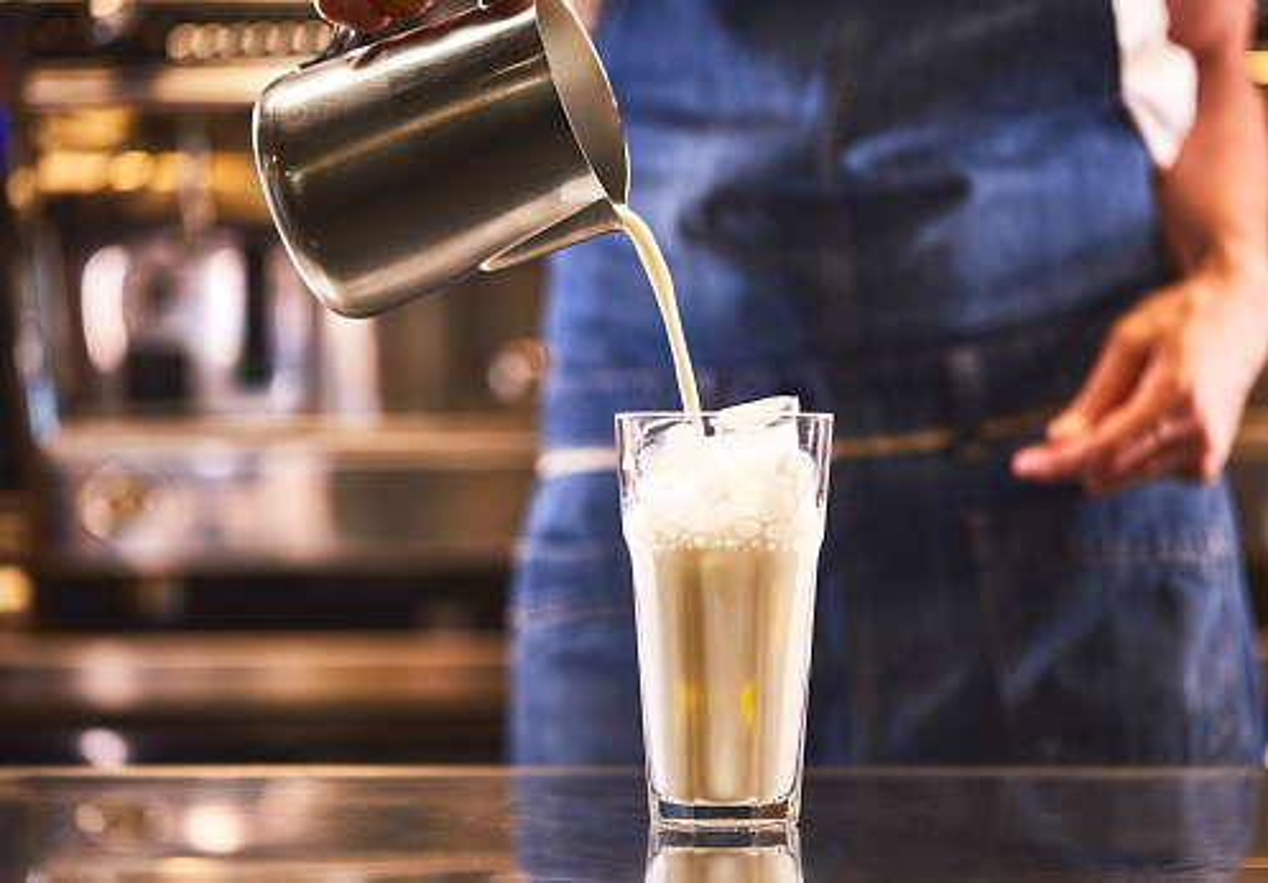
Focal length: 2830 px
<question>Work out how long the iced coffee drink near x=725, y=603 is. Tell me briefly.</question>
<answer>Approximately 15.6 cm.</answer>
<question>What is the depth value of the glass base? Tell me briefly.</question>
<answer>About 106.5 cm.</answer>
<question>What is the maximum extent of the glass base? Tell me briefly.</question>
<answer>Around 5.6 cm long.</answer>
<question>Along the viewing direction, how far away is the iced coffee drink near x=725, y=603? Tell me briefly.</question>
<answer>I'd say 106.4 cm.</answer>
